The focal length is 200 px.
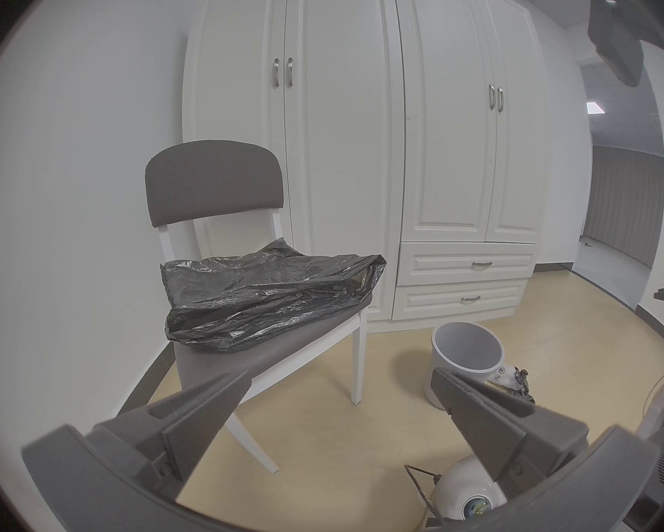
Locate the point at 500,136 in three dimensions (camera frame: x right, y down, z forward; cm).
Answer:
(66.0, -52.3, 55.2)

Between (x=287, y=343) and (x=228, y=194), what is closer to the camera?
(x=287, y=343)

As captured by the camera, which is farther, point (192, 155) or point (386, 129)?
point (386, 129)

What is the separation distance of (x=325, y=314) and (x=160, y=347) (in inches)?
34.69

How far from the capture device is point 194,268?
1.470 ft

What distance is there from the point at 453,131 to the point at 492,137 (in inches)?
7.43

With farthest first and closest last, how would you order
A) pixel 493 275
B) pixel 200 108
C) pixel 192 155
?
pixel 493 275 → pixel 200 108 → pixel 192 155

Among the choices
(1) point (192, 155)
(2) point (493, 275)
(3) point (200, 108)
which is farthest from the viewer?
(2) point (493, 275)

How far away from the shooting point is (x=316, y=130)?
0.580 m

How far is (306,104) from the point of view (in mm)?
544

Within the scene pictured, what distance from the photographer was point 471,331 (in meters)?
0.569

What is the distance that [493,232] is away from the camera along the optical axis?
2.325 ft

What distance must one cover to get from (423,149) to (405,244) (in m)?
0.349

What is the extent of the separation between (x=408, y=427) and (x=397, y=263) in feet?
1.901

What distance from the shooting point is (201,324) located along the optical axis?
228mm

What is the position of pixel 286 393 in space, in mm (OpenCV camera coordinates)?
(-166, 450, 624)

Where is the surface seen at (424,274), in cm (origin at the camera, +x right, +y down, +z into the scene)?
(38.2, 3.5, 77.4)

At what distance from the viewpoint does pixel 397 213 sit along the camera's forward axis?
2.253ft

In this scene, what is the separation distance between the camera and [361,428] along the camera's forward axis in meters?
0.494

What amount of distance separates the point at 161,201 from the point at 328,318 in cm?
47.3

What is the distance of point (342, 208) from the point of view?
0.681 metres

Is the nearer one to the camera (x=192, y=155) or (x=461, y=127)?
(x=192, y=155)

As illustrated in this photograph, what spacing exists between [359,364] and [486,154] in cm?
87.6
